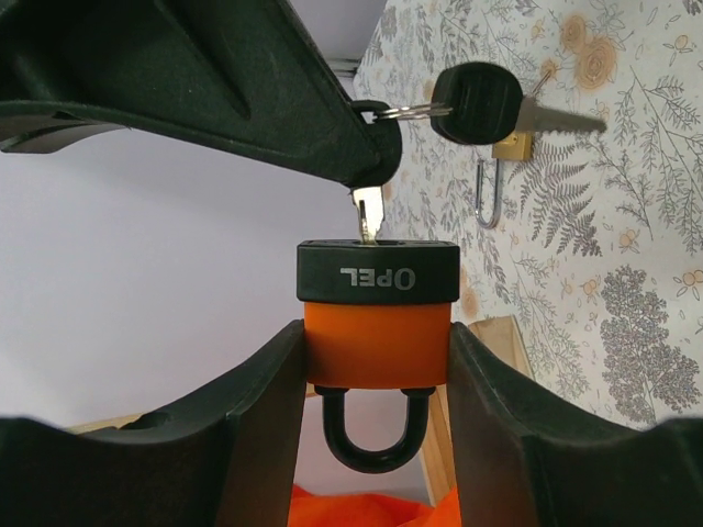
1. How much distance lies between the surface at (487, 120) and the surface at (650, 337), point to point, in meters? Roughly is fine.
0.32 meters
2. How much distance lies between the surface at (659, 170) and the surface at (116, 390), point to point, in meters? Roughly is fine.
0.67 meters
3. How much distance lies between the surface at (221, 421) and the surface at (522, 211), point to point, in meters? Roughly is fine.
0.47 meters
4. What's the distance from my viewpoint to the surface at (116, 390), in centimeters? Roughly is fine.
65 centimeters
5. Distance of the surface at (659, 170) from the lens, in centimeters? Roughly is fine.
34 centimeters
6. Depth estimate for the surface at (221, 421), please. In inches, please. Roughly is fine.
3 inches
